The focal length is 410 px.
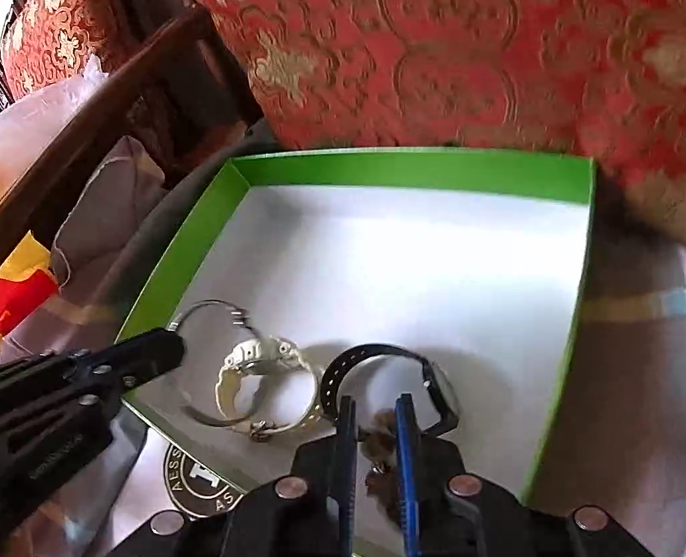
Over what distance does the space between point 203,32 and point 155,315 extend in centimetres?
27.0

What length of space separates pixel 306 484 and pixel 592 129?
0.587 ft

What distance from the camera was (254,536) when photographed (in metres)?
0.061

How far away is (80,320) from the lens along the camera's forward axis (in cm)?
26.7

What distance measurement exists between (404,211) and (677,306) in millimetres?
187

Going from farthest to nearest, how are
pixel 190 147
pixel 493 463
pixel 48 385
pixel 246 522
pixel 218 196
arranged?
pixel 190 147
pixel 218 196
pixel 493 463
pixel 48 385
pixel 246 522

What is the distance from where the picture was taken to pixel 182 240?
0.297 metres

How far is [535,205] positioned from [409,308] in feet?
0.327

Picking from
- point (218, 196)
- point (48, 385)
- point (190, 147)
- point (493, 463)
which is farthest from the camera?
point (190, 147)

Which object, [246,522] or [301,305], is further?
[301,305]

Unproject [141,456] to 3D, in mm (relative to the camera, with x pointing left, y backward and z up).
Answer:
(166, -278, -140)

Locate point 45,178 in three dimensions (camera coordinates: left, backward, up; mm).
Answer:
(233, -248, 81)

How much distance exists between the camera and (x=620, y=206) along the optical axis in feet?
0.600

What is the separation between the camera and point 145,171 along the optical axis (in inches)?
12.09

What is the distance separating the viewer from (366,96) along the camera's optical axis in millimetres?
211

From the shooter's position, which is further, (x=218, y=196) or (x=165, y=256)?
(x=218, y=196)

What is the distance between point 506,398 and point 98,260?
30.9cm

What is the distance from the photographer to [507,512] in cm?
6.4

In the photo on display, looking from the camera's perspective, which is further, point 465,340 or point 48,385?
point 465,340

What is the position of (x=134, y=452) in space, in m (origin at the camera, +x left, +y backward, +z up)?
(0.175, -0.282, -0.138)

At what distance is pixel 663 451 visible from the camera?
0.135 m

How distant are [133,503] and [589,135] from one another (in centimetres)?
38.2

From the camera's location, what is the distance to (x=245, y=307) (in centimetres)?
31.9
